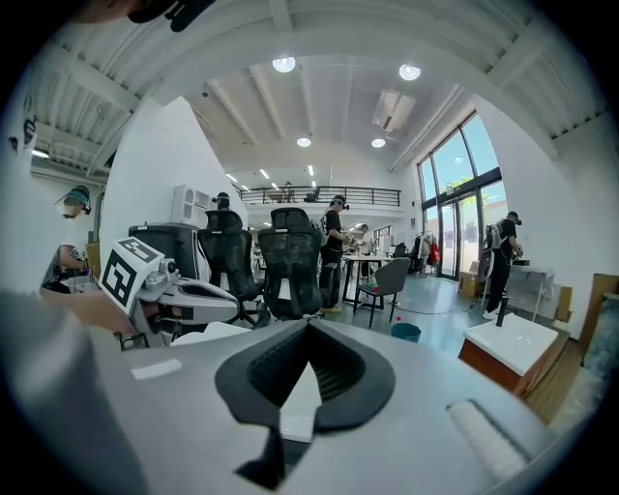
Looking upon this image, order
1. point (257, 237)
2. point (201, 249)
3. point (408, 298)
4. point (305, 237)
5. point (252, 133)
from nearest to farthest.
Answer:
point (305, 237) → point (257, 237) → point (201, 249) → point (408, 298) → point (252, 133)

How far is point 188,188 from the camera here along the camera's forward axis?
1987 millimetres

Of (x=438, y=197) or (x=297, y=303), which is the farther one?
(x=438, y=197)

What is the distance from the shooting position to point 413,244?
4.965 m

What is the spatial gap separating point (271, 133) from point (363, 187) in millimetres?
4587

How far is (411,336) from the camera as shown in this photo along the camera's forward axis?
0.797m

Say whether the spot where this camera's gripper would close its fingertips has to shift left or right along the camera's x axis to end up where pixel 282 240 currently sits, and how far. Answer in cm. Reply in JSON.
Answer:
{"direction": "left", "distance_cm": 18.8}

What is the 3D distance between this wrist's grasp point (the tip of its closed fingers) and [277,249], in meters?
0.986

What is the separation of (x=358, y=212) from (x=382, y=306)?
188.92 inches

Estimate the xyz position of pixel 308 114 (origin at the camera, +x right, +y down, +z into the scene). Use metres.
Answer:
(-0.085, -4.780, 4.116)

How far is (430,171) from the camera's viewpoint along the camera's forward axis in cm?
395.7

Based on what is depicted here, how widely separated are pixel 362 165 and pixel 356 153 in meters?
0.609

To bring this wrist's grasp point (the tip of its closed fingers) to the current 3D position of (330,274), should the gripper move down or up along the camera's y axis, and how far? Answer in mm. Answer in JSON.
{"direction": "down", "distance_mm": 170}

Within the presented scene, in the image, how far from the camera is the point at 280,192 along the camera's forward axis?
620.4 centimetres

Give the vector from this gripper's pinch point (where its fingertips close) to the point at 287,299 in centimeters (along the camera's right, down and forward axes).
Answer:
(-15.6, 31.1, 90.1)

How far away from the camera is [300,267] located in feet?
3.463

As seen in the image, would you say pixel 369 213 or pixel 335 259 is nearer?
pixel 335 259

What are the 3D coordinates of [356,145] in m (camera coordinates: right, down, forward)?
(2.012, -4.522, 5.461)

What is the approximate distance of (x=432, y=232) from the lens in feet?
13.522

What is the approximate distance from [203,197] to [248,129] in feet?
14.325

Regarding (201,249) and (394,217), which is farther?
(394,217)

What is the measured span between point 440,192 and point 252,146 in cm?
745.6

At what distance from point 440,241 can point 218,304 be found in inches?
221.51

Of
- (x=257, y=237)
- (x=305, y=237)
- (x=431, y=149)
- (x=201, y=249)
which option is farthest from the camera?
(x=431, y=149)

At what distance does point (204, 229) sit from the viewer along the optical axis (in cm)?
103.5

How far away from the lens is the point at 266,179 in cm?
614.0

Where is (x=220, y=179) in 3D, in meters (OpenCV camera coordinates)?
(-2.198, -1.687, 3.025)
